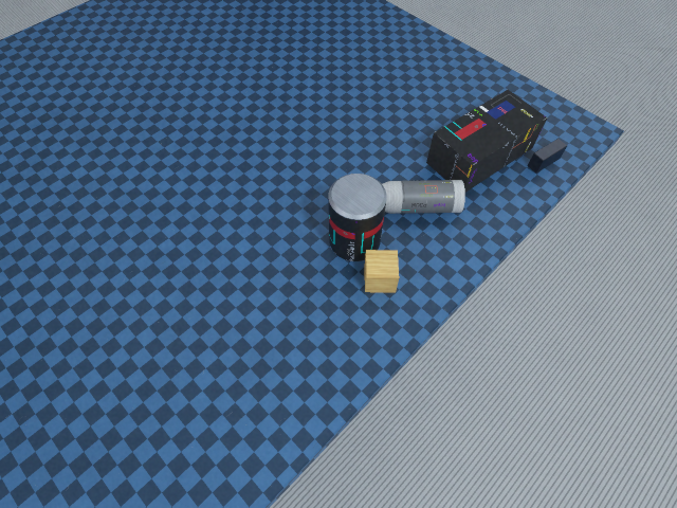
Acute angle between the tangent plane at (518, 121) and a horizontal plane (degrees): 0
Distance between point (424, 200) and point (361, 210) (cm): 13.8
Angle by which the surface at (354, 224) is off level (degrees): 90
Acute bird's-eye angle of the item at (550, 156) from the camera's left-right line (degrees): 35
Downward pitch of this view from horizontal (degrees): 59
